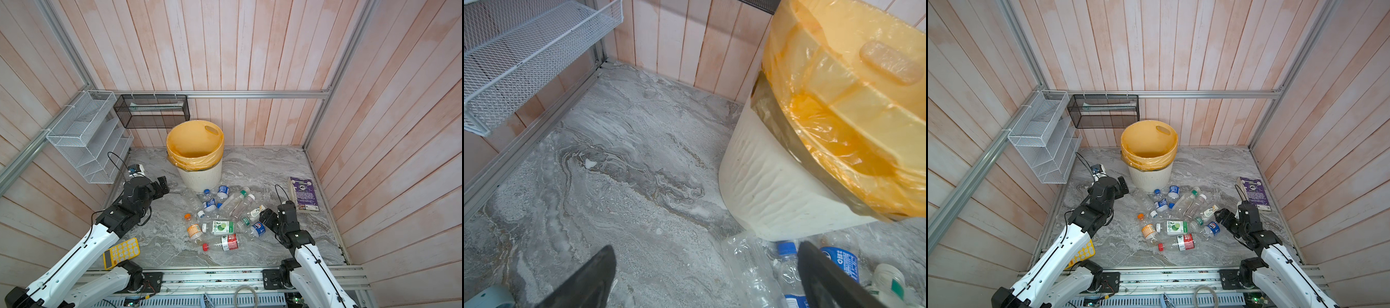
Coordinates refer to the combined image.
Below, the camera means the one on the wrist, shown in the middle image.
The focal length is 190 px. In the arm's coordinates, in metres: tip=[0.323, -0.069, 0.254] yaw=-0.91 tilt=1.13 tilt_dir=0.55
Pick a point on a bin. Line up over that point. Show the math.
Bin: pixel (767, 183)
Spot straight below the gripper: (667, 285)
Error right in the image ≈ 0.104 m
Error up in the image ≈ 0.093 m
Image right, in the arm's axes = (cos(yaw), sin(yaw)) = (cos(-0.91), sin(-0.91)) = (0.614, -0.790)
Image up, in the arm's axes = (-sin(yaw), cos(yaw)) = (0.790, 0.614)
Move = error right × image right + error up × image up = 0.104 × (0.614, -0.790) + 0.093 × (0.790, 0.614) = (0.137, -0.025) m
Target = tip + move = (0.323, -0.069) + (0.137, -0.025) = (0.460, -0.094) m
Length of the move = √(0.137² + (-0.025)²) = 0.139 m
Lined up to begin with (within 0.02 m)? 0.139 ≥ 0.02, so no
